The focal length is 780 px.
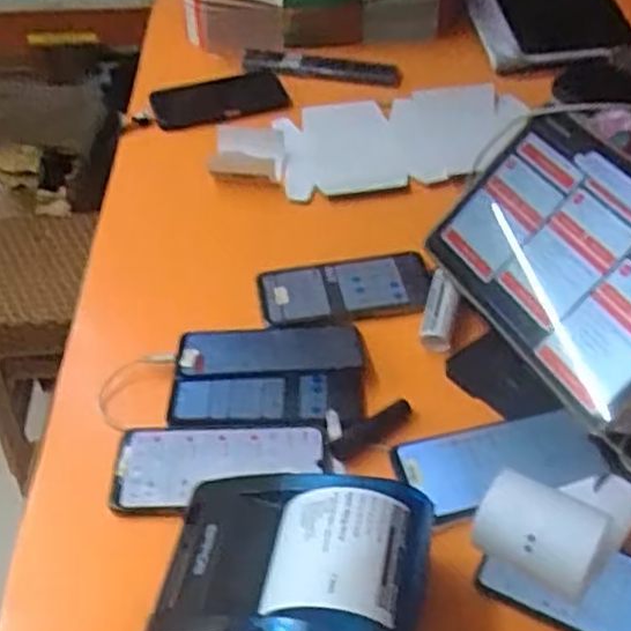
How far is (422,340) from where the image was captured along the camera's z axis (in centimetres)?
70.7

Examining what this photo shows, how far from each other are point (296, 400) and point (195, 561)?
196mm

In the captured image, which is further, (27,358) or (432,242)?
(27,358)

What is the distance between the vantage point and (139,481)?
60.7 cm

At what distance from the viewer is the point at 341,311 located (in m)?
0.752

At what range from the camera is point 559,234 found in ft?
2.127

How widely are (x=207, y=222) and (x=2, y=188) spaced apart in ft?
2.269

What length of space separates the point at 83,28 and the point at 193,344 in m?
0.746

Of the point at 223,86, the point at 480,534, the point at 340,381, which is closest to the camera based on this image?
the point at 480,534

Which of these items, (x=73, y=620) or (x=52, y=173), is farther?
(x=52, y=173)

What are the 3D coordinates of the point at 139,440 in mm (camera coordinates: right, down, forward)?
(-145, 103, 640)

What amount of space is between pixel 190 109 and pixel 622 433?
2.326 ft

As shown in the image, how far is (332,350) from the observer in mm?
693

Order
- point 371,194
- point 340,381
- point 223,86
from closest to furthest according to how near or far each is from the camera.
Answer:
point 340,381
point 371,194
point 223,86

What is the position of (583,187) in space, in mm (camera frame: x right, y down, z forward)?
(216, -103, 640)

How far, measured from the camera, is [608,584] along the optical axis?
0.538 m

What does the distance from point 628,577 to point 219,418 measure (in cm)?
33.7

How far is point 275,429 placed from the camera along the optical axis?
2.117 feet

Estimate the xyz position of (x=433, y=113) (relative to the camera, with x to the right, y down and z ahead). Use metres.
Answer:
(0.146, -0.247, 0.985)

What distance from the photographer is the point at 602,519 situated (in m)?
0.523

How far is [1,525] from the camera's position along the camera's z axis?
1.577m

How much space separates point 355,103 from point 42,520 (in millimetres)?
627

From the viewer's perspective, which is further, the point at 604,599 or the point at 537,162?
the point at 537,162
